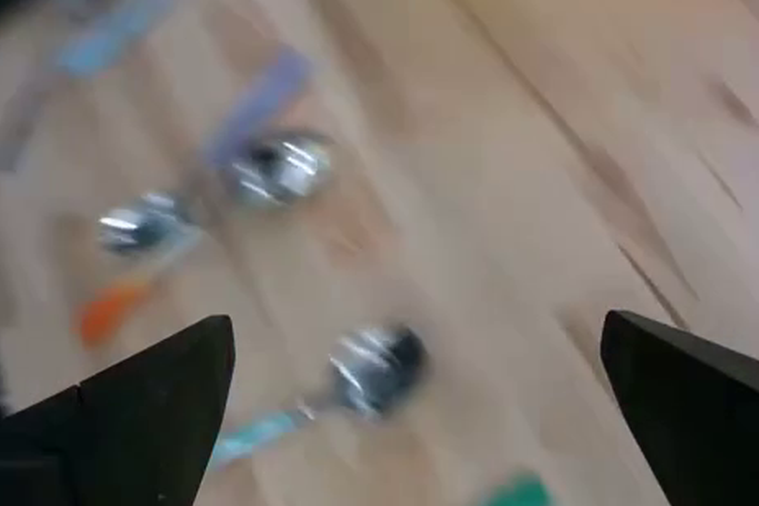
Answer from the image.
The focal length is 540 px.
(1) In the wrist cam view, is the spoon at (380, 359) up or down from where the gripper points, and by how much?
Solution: down: 8.4 centimeters
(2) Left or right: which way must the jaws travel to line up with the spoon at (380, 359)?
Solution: left
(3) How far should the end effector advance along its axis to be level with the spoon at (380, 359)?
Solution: 13.1 centimeters
